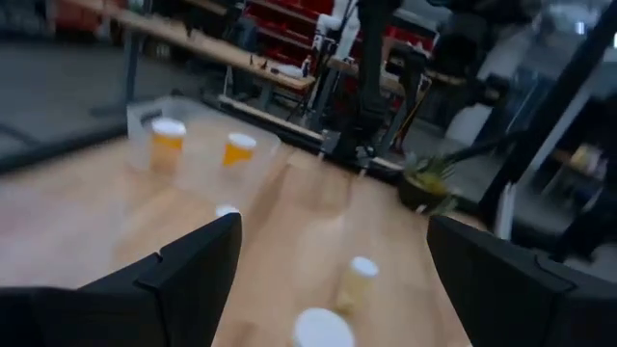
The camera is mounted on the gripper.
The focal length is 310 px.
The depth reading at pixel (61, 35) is 3.78 meters.
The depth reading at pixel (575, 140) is 3.87 meters.
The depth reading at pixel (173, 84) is 3.49 meters.
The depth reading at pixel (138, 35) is 2.61 meters.
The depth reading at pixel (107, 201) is 0.36 meters.
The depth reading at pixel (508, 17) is 0.43 meters.
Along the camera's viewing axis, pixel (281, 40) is 3.62 meters out.
